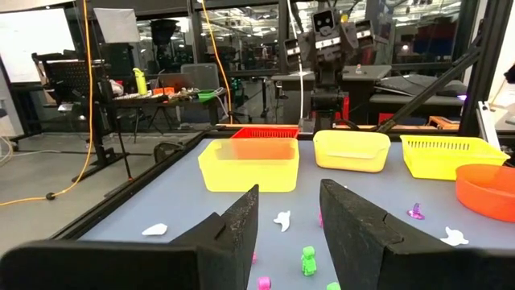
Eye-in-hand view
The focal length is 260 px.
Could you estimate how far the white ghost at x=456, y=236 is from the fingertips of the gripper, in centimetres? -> Close to 34.3 cm.
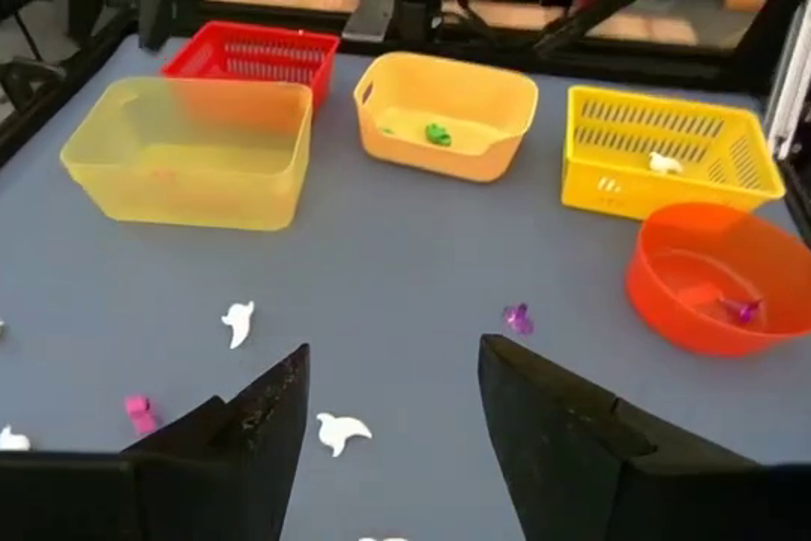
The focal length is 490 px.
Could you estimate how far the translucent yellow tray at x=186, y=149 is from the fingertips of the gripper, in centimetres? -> Close to 42.5 cm.
